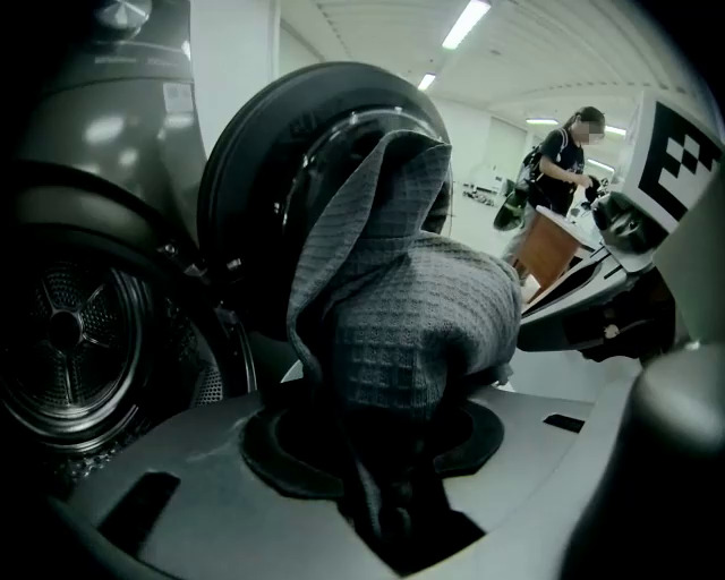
The camera is separated from the point at (x=519, y=237) by 95.9 centimetres.
Checking the point at (x=265, y=158) against the point at (x=255, y=358), the one with less depth is the point at (x=265, y=158).
Looking through the camera, the point at (x=291, y=198) is about 12.7 centimetres away.
The point at (x=479, y=228) lies at roughly 223.9 centimetres from the camera.
The point at (x=231, y=168) lies at roughly 9.6 centimetres from the camera.
From the viewpoint of this photo, the point at (x=247, y=189) is 11.1 centimetres away.
